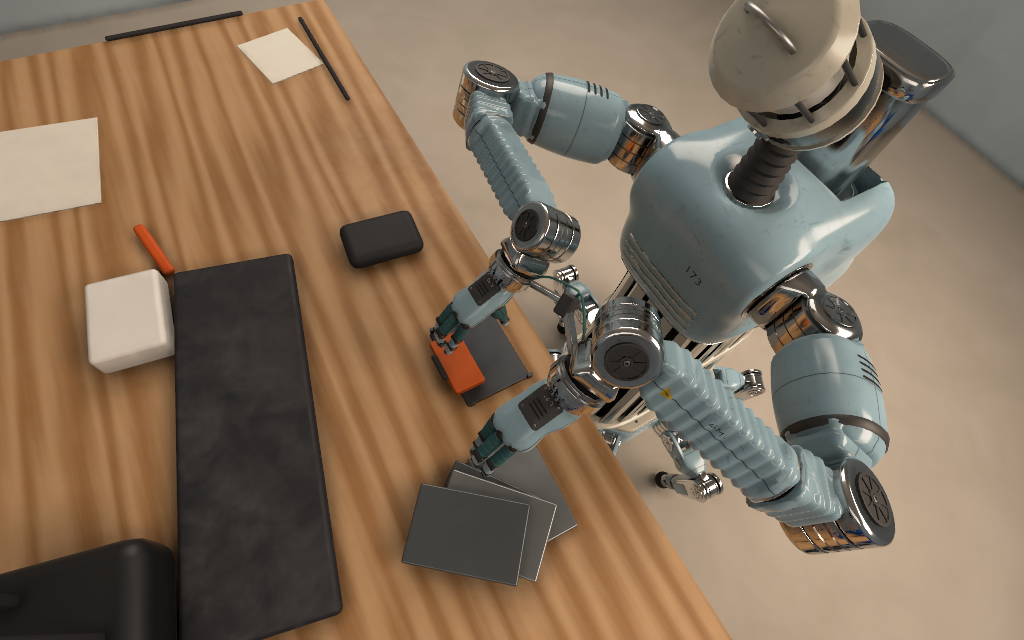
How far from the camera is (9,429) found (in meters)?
0.721

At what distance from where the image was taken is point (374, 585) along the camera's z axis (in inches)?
26.57

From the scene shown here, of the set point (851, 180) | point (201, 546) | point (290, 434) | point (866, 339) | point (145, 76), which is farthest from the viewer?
point (866, 339)

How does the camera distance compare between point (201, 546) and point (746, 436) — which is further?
point (201, 546)

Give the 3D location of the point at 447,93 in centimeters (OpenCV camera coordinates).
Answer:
(-27.5, -96.7, 226.5)

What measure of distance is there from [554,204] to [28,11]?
8.864 ft

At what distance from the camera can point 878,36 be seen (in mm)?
698

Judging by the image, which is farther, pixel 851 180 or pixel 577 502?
pixel 851 180

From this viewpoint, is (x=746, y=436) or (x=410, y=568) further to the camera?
(x=410, y=568)

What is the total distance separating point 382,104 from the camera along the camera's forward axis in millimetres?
1108

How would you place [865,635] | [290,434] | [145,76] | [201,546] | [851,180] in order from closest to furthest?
[201,546] < [290,434] < [851,180] < [145,76] < [865,635]

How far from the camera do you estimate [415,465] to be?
753 millimetres

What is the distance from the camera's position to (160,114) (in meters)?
1.030

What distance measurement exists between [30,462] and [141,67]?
814mm

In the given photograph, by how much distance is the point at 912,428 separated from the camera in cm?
170.8

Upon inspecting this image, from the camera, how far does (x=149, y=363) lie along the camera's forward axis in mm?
786

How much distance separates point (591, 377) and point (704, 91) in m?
2.391

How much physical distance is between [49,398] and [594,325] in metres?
0.774

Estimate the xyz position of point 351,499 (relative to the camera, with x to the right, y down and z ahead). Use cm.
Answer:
(-21.8, 24.4, 72.2)

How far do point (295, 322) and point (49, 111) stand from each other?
69.9cm

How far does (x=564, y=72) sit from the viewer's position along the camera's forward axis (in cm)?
241.6

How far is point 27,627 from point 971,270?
2.801 metres

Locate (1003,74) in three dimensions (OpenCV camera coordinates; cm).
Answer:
(209.0, -104.4, 225.7)
